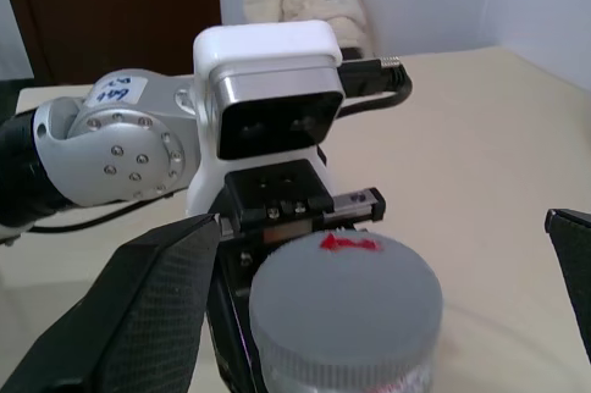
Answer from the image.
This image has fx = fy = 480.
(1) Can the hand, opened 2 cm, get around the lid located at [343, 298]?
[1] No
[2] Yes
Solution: [1] No
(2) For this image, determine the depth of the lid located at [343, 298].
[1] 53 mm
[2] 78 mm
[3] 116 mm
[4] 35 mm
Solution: [3] 116 mm
